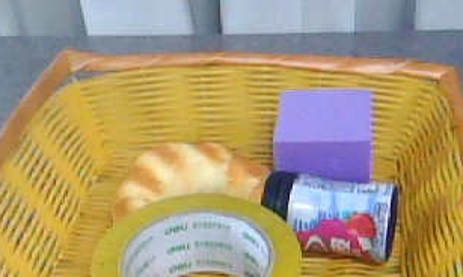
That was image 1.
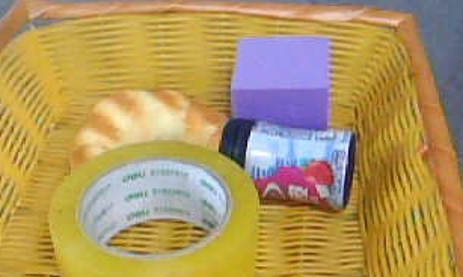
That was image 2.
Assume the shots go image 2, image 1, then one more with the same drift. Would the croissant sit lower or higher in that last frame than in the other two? Lower.
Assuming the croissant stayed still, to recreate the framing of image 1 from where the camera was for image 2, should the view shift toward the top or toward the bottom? Toward the top.
